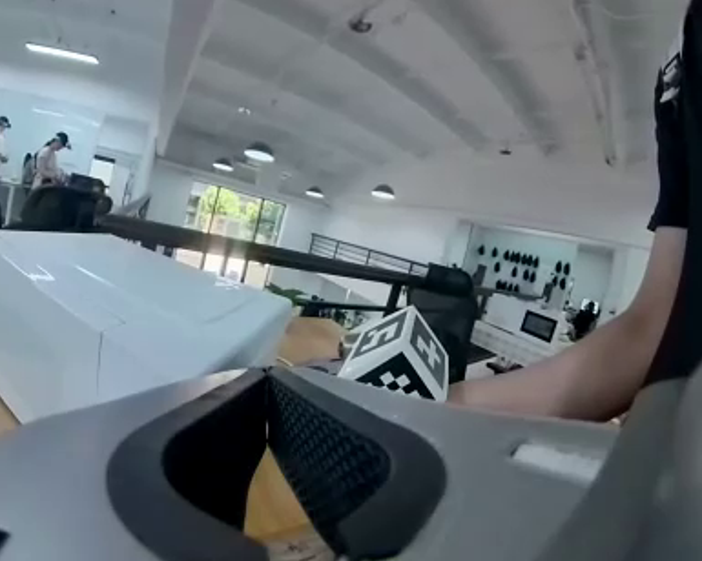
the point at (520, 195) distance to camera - 5.3 metres
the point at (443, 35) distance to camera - 2.6 metres
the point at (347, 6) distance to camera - 2.2 metres
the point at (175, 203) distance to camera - 5.0 metres
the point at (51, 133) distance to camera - 2.3 metres
